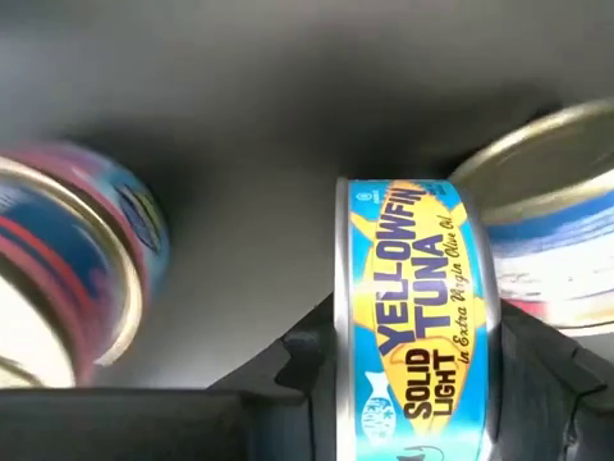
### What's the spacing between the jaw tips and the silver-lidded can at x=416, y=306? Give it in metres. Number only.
0.031

